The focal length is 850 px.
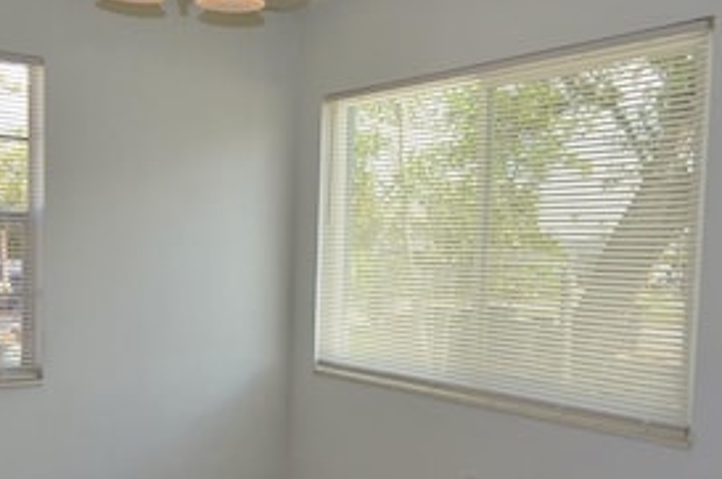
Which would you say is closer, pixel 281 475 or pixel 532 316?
pixel 532 316

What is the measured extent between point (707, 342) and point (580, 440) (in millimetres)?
570

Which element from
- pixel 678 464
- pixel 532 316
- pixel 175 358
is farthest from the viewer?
pixel 175 358

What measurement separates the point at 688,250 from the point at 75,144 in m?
2.39

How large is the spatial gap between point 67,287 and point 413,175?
5.08 feet

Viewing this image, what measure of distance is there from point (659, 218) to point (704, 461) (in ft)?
2.58

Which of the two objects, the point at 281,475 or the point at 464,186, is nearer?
the point at 464,186

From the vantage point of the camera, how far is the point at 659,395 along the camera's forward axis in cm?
282

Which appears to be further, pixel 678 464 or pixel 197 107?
pixel 197 107

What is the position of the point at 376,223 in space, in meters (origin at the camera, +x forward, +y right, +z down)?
(3.91, 0.06, -0.06)

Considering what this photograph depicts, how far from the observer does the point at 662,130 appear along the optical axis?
287cm

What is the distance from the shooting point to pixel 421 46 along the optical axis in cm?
365

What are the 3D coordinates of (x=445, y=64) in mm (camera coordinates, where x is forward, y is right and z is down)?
(3543, 331, -691)

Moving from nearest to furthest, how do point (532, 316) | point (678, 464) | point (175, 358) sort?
point (678, 464)
point (532, 316)
point (175, 358)

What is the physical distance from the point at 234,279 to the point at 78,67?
3.88ft

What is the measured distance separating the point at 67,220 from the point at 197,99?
844mm

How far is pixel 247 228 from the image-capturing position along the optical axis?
4.11 m

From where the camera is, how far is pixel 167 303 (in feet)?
12.5

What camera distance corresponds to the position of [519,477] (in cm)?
315

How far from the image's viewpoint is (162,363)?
3786 mm

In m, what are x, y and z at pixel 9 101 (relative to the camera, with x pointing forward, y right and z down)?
(3.40, -1.42, -0.55)

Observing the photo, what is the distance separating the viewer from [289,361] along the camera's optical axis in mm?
4249

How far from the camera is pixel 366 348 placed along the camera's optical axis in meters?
3.92
